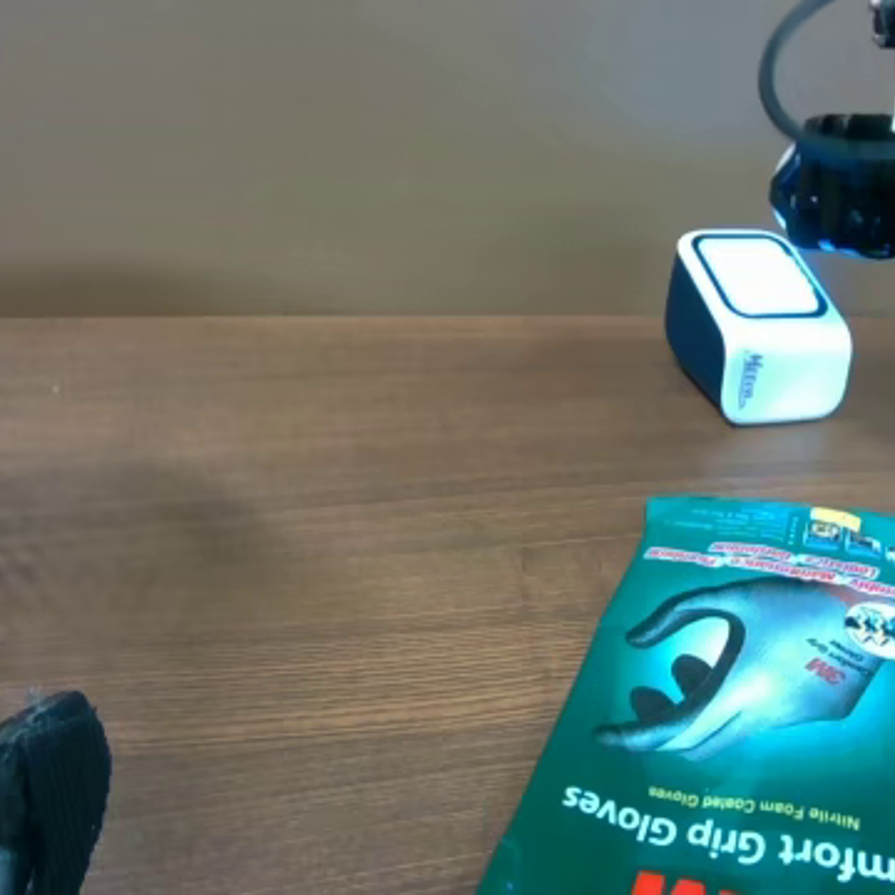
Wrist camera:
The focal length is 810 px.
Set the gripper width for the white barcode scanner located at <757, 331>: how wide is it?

Approximately 11 centimetres

